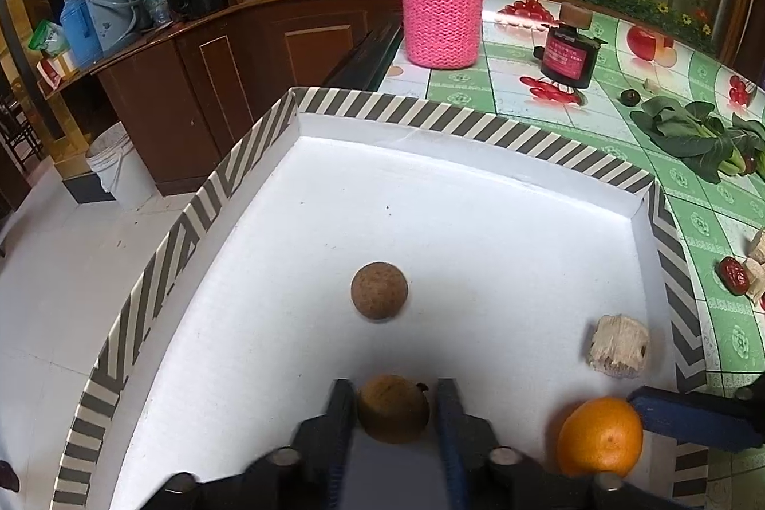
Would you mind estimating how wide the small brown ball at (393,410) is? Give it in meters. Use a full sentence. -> The small brown ball at (393,410) has a width of 0.023 m.
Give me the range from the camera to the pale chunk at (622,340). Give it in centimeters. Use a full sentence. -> In this image, the depth of the pale chunk at (622,340) is roughly 11.8 cm.
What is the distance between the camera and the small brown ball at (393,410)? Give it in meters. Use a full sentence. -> The z-distance from the camera to the small brown ball at (393,410) is 0.106 m.
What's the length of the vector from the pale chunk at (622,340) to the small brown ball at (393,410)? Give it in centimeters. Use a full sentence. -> The distance separating the pale chunk at (622,340) and the small brown ball at (393,410) is roughly 9.3 cm.
